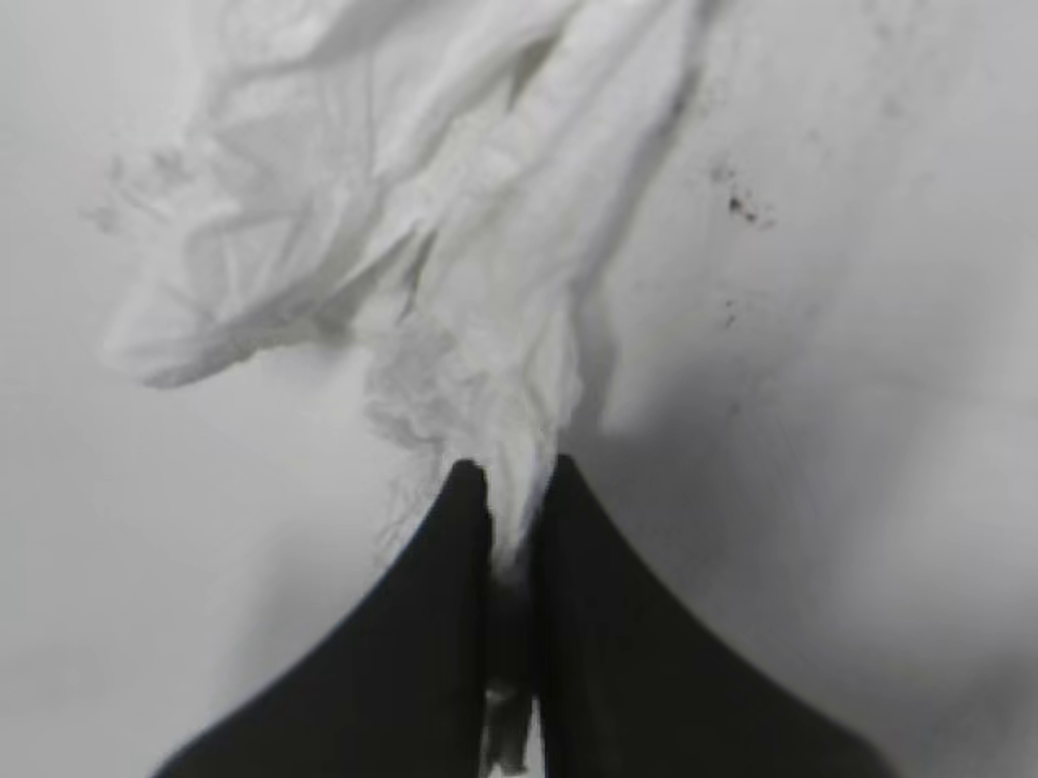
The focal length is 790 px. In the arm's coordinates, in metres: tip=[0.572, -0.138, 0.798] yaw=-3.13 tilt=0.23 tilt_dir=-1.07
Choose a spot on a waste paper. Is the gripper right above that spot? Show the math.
Waste paper: at (422, 226)
Spot straight below the gripper: (519, 504)
Offset right in the image ≈ -0.014 m
Offset up in the image ≈ 0.044 m
Image right, in the arm's axes = (cos(yaw), sin(yaw)) = (cos(-3.13), sin(-3.13)) = (-1.000, -0.012)
Image up, in the arm's axes = (-sin(yaw), cos(yaw)) = (0.012, -1.000)
Move = offset right × image right + offset up × image up = -0.014 × (-1.000, -0.012) + 0.044 × (0.012, -1.000) = (0.015, -0.044) m
Goal = tip + move = (0.572, -0.138) + (0.015, -0.044) = (0.587, -0.182) m
Length of the move = √(0.015² + (-0.044)²) = 0.046 m
Lined up (within 0.02 m)? 0.046 ≥ 0.02, so no
